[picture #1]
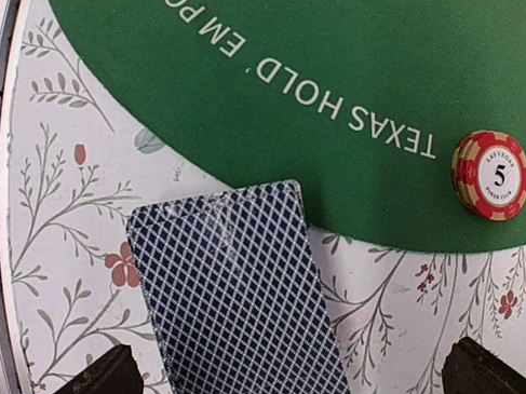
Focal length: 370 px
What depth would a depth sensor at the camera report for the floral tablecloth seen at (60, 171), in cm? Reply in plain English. About 13.8 cm from the camera.
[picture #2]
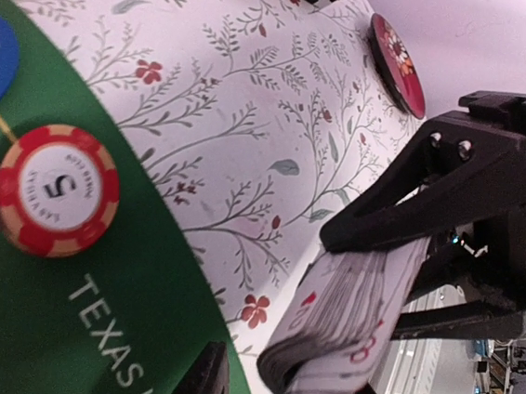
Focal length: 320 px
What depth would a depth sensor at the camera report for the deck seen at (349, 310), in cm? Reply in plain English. It's about 7.8 cm away.
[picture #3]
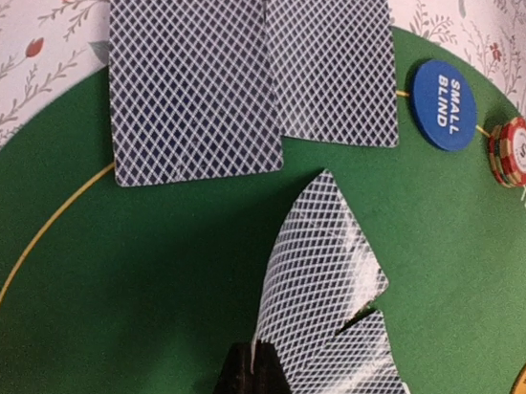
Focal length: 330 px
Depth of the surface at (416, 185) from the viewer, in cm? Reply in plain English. 14.2 cm, roughly.
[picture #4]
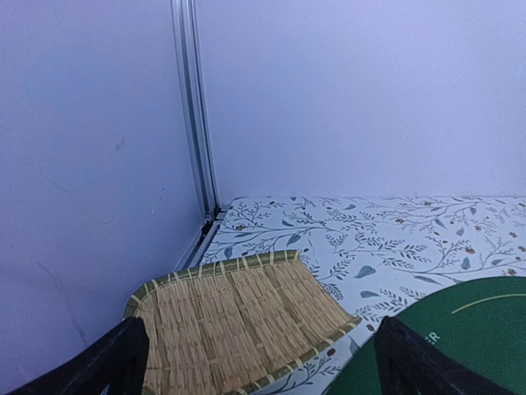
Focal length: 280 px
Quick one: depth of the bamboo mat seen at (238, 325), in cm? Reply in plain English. It's 25.9 cm away.
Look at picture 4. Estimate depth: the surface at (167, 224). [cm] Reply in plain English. It's about 40.8 cm away.
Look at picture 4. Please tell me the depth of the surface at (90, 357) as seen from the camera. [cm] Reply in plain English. That's 6.1 cm.
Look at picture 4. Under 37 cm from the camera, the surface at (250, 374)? yes
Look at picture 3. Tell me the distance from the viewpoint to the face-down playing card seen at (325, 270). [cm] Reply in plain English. Estimated at 12.4 cm.
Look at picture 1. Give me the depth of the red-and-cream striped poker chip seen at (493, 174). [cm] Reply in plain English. Roughly 13.8 cm from the viewpoint.
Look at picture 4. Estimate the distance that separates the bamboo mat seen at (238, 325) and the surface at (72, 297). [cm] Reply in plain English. Estimated: 16.7 cm.
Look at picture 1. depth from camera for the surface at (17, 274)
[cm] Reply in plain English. About 13.6 cm from the camera.
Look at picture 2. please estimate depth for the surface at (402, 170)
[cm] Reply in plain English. 12.1 cm or so.
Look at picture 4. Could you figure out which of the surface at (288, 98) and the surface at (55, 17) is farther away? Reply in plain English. I'd go with the surface at (288, 98).
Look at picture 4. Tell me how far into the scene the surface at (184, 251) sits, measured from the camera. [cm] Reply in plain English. I'd say 46.0 cm.
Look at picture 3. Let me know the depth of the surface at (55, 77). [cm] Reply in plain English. Close to 10.5 cm.
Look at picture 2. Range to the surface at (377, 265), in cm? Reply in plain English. Roughly 9.4 cm from the viewpoint.
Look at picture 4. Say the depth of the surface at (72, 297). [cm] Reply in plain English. The surface at (72, 297) sits about 21.4 cm away.
